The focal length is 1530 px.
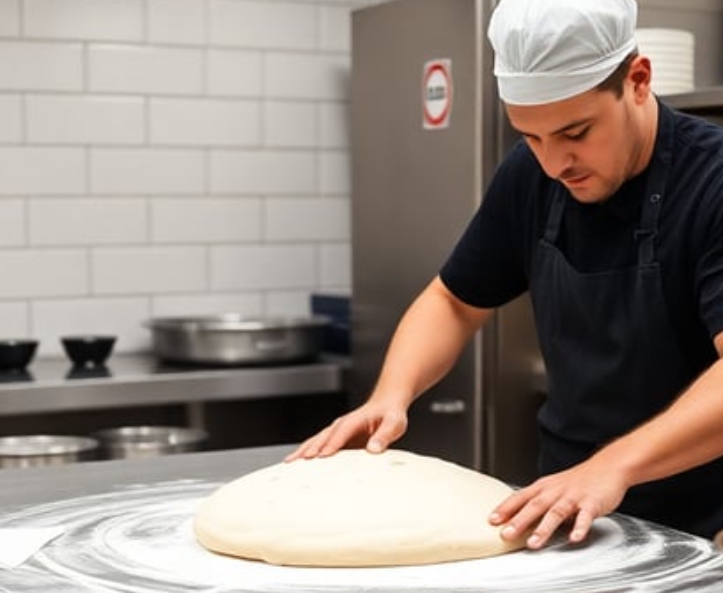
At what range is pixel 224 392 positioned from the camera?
4180 millimetres

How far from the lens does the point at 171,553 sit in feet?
5.78

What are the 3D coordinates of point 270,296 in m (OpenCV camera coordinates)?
(-0.29, 0.00, 4.88)

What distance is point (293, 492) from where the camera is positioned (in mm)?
1803

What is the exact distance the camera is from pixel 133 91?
4.64 metres

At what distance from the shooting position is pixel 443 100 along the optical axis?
3.97 meters

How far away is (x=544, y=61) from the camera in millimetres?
2066

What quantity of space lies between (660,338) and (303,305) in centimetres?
277

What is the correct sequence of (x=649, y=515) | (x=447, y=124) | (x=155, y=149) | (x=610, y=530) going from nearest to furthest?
(x=610, y=530), (x=649, y=515), (x=447, y=124), (x=155, y=149)

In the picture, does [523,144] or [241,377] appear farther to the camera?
[241,377]

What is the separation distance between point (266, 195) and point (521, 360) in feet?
4.09

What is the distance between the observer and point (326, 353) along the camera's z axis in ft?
15.3

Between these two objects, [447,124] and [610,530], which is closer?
[610,530]

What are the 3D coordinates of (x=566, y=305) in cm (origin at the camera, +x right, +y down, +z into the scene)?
(32, 1, 234)

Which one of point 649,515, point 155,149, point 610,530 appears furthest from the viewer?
point 155,149

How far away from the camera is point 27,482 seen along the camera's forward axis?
7.39 feet

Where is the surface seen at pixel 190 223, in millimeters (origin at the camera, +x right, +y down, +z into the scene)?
(-526, -223, 4751)

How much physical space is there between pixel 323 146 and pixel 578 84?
288cm

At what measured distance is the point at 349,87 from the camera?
15.6 ft

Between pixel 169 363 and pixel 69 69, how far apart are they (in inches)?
36.4

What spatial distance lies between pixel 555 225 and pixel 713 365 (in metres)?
0.42

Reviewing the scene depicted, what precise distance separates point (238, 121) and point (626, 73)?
9.03 ft

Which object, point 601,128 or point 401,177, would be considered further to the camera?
point 401,177
